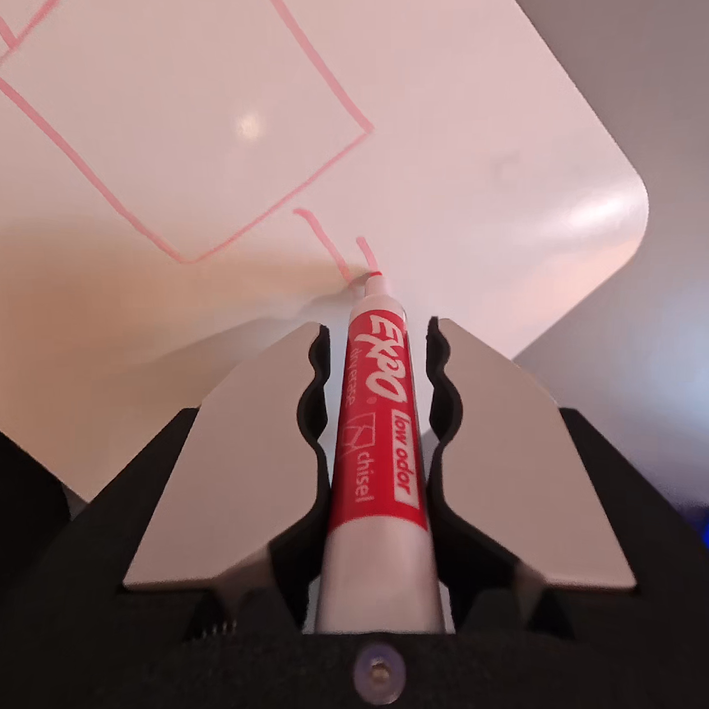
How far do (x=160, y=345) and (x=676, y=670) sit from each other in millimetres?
163

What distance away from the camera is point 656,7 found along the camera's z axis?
0.139 meters

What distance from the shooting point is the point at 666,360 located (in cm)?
16.5

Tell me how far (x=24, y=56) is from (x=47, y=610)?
164 mm

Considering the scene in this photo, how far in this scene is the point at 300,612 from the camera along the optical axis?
0.593 ft

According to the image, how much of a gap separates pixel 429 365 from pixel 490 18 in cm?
11.2

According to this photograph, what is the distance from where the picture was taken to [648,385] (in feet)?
0.549

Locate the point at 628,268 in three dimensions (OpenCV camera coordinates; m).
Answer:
(0.100, -0.031, 0.157)

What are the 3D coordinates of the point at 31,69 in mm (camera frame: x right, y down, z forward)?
(-100, -89, 148)

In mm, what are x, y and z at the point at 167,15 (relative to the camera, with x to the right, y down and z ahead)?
(-57, -104, 143)

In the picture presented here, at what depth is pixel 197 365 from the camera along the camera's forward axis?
169mm

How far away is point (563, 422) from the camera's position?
8.8 centimetres

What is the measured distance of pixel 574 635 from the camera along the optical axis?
55mm

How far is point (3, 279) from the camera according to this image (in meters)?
0.163

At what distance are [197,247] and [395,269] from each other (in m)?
0.069

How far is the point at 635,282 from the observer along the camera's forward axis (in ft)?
0.521
